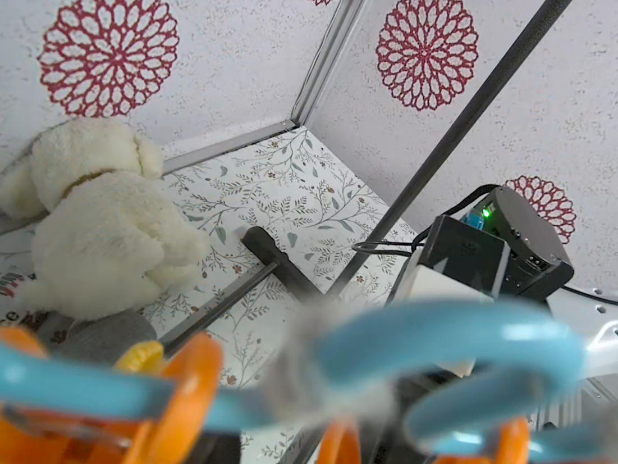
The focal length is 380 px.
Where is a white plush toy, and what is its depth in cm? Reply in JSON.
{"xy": [118, 248], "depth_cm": 37.7}
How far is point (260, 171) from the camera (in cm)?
74.4
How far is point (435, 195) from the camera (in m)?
0.87
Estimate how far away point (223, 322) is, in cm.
49.8
